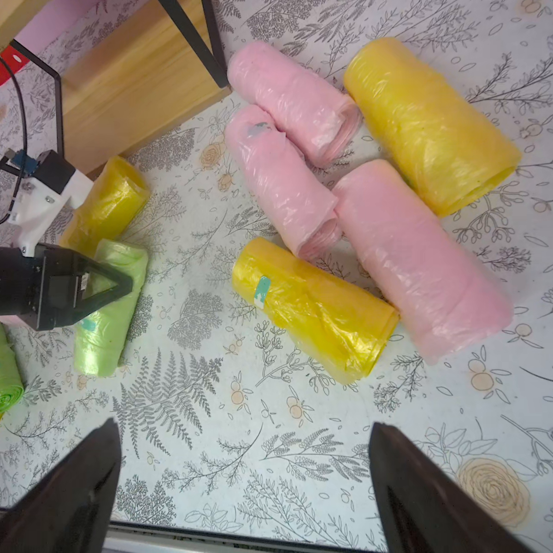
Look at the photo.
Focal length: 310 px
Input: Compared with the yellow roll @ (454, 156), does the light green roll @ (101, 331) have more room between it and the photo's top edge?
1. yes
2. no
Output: 1.
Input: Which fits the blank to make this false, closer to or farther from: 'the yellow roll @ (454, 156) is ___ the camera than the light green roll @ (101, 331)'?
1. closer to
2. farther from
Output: 2.
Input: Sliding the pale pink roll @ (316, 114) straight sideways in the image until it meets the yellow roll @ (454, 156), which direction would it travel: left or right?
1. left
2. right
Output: 2.
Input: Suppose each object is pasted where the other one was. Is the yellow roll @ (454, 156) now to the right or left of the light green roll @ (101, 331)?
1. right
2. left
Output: 2.
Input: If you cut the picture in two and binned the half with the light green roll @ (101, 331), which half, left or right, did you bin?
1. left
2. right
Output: 1.
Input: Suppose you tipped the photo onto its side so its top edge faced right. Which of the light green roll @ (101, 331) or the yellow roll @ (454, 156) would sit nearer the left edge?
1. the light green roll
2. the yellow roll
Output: 1.
